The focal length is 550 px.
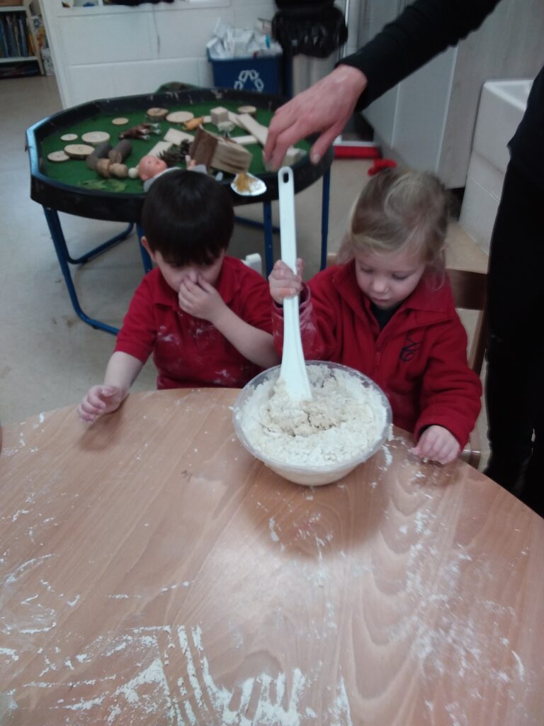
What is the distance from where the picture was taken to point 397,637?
57 cm

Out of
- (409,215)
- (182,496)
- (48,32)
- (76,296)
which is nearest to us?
(182,496)

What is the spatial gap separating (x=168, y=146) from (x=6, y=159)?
7.48ft

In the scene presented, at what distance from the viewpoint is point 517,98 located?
96.1 inches

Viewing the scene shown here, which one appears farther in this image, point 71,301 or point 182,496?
point 71,301

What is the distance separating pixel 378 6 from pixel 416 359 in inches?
124

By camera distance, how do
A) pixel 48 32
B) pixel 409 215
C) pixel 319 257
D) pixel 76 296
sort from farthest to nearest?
pixel 48 32 > pixel 319 257 > pixel 76 296 > pixel 409 215

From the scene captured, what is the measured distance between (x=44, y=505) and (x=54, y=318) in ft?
6.05

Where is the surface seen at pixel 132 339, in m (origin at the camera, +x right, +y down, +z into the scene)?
(-0.27, -0.04, 1.07)

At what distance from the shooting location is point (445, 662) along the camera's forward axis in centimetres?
55

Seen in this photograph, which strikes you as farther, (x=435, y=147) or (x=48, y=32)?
(x=48, y=32)

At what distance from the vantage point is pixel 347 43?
3.70m

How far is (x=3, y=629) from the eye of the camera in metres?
0.60

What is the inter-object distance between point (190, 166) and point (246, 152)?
0.20 metres

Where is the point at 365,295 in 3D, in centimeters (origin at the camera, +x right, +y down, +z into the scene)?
(18, -13, 102)

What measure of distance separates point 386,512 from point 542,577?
0.18 meters

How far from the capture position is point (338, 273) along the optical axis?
1.04 m

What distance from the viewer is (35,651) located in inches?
22.8

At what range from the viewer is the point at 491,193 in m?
2.61

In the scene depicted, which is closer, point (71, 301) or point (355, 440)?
point (355, 440)

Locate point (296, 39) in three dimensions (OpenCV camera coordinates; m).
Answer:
(0.14, -1.92, 3.25)

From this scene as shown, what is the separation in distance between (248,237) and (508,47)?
1.48 meters

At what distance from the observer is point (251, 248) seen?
279cm
